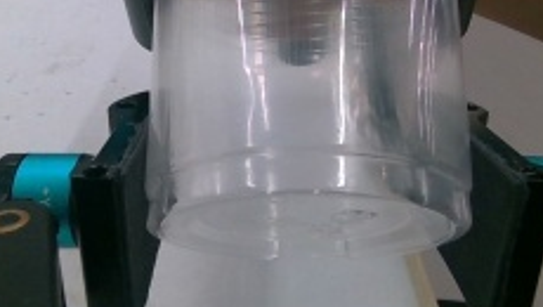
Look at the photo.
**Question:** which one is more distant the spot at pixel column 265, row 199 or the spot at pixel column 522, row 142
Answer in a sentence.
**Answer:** Between the spot at pixel column 265, row 199 and the spot at pixel column 522, row 142, the one lying at greater depth is the spot at pixel column 522, row 142.

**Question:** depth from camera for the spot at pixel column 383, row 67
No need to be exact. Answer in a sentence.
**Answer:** From the lens, the spot at pixel column 383, row 67 is about 81 mm away.

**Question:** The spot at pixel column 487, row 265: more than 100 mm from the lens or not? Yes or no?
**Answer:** No

